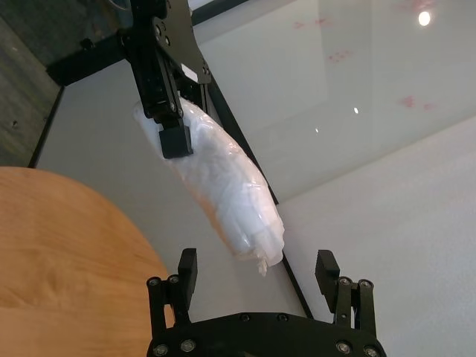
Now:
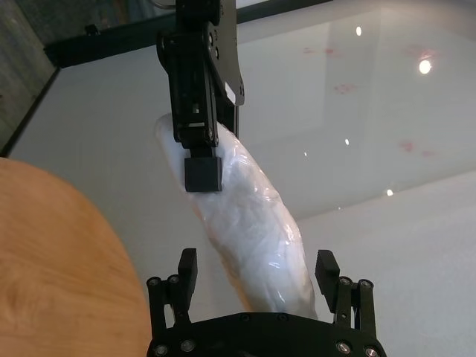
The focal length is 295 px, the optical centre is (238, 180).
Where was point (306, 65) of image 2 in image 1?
[297, 40]
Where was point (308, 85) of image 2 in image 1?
[302, 59]
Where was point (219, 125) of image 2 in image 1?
[182, 100]
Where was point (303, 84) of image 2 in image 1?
[297, 59]
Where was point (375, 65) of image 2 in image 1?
[367, 26]
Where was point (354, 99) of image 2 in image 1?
[349, 64]
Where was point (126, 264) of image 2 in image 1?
[149, 252]
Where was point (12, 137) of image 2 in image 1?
[32, 158]
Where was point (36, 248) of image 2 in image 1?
[65, 241]
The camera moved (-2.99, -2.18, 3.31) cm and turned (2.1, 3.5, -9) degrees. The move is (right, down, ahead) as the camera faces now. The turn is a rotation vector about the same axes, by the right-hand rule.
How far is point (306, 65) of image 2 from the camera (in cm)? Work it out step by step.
Match in image 1: (297, 40)
Lens distortion: small
Without the rotation = (297, 40) rotated by (-2.1, -3.5, 9) degrees = (297, 64)
Shift in x = 297 - 306 = -9 px, too small to triangulate
Depth: about 143.6 cm
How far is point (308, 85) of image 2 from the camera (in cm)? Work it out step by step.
Match in image 1: (302, 59)
Lens distortion: small
Without the rotation = (302, 59) rotated by (-2.1, -3.5, 9) degrees = (299, 83)
Shift in x = 299 - 308 = -9 px, too small to triangulate
Depth: about 129.5 cm
